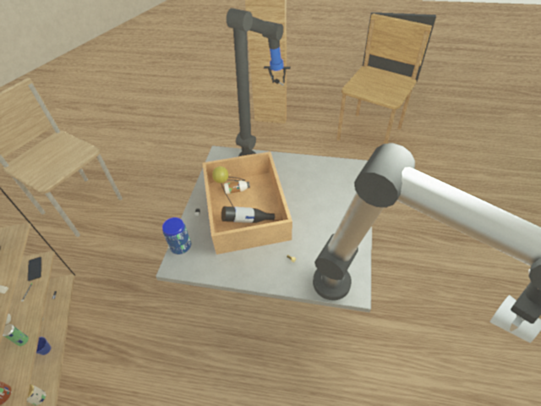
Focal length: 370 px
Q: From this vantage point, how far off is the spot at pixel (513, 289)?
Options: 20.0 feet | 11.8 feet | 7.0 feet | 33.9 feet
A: 7.0 feet
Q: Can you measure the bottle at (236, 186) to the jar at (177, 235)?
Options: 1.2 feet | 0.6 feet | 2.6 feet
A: 1.2 feet
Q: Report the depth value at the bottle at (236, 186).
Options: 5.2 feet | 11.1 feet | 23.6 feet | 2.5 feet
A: 5.2 feet
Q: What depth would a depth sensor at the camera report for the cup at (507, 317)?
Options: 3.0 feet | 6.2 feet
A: 3.0 feet
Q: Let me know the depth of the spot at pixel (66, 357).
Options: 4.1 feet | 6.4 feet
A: 6.4 feet
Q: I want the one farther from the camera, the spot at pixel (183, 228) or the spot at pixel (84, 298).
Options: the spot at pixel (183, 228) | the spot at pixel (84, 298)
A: the spot at pixel (84, 298)
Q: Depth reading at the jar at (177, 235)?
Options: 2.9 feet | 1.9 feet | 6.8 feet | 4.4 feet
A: 4.4 feet
